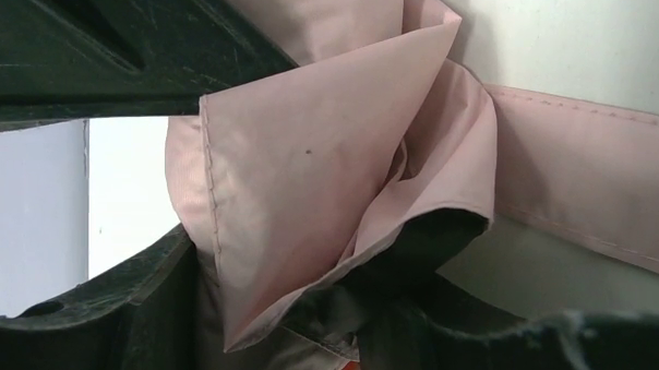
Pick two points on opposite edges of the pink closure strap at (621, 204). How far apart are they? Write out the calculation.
Physical span ≈ 2.9 cm
Opposite edges: (611, 257), (640, 111)
Span in the image = √((640 - 611)² + (257 - 111)²) = 149 px
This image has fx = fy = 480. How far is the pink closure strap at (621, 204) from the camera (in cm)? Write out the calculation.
Distance = focal length × physical span / span in the image = 480 × 2.9 / 149 = 9.3 cm
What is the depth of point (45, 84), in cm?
10.4
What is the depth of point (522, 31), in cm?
11.3
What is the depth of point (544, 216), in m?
0.11
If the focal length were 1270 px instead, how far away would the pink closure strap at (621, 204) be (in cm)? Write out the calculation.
Distance = focal length × physical span / span in the image = 1270 × 2.9 / 149 = 24.7 cm
